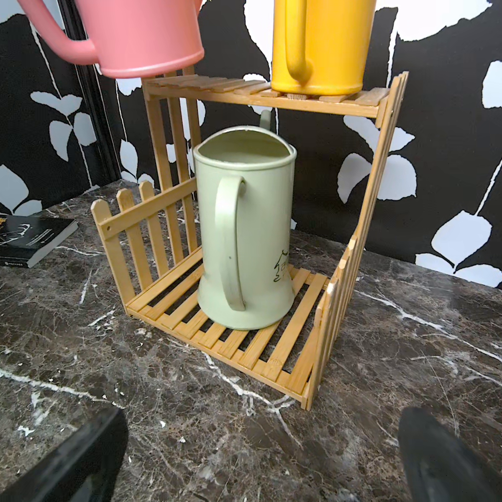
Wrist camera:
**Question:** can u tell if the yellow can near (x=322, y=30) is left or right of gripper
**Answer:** right

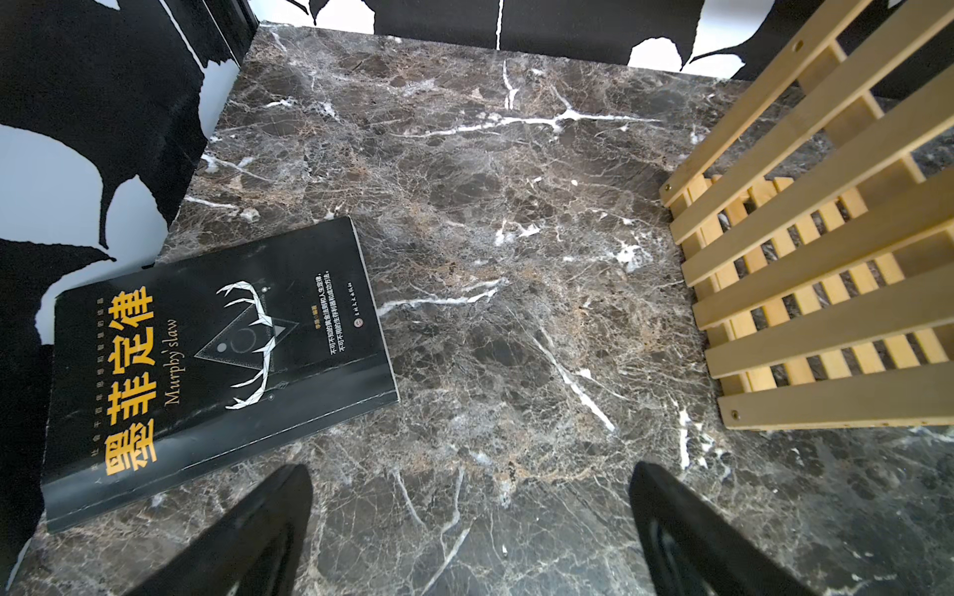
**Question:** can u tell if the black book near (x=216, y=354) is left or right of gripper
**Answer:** left

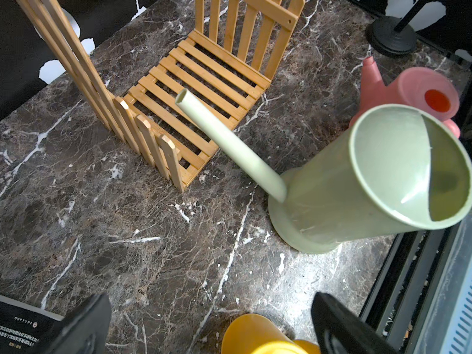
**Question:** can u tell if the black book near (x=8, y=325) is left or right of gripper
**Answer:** left

